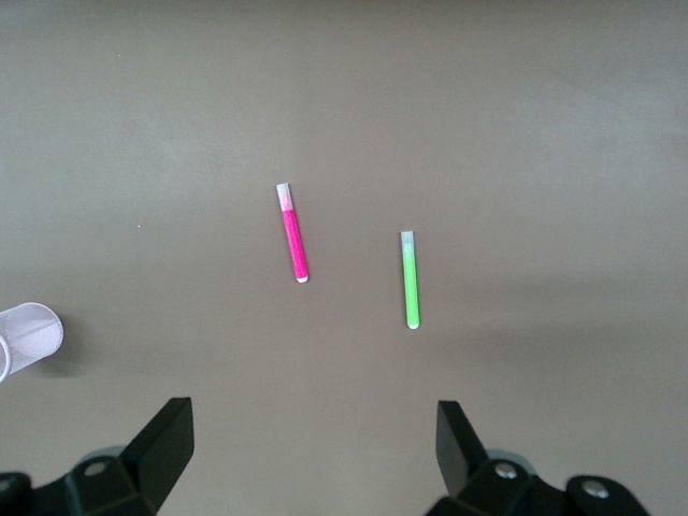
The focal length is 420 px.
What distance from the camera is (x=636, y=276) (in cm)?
55.5

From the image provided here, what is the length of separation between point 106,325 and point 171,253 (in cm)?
14.4

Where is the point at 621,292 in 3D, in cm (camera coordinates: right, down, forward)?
(37.3, 4.5, 55.9)

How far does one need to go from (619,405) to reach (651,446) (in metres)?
0.078

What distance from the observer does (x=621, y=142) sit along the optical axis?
53.3cm

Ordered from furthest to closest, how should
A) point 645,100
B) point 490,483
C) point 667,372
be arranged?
point 667,372, point 645,100, point 490,483

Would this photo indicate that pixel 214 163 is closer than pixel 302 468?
Yes

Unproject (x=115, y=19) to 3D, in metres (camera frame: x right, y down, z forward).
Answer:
(-0.299, -0.310, 0.532)

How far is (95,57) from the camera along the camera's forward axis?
53.9 cm

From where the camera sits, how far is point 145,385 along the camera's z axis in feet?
1.965

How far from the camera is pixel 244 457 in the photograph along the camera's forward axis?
609 millimetres

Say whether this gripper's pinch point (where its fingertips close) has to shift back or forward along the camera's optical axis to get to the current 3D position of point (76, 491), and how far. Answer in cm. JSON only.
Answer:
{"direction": "back", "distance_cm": 6.6}

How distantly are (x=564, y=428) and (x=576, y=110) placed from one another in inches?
17.19

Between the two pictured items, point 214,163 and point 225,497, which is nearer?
point 214,163

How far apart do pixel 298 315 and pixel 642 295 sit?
18.47 inches

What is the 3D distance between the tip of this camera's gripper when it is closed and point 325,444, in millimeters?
486

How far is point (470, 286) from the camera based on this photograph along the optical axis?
0.565 m

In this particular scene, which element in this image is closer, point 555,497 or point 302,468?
point 555,497

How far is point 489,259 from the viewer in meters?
0.559

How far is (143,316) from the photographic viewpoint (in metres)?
0.585

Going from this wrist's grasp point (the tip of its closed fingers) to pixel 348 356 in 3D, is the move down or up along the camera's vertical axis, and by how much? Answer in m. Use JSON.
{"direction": "down", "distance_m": 0.076}

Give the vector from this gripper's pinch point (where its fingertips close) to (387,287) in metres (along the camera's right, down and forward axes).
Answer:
(0.066, -0.022, 0.405)

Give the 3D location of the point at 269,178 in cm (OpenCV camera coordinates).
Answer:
(-10.3, -10.7, 55.4)

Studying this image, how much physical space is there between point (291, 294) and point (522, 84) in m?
0.407

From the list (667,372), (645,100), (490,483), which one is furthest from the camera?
(667,372)

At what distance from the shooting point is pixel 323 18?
524 millimetres

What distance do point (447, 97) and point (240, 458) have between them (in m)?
0.583
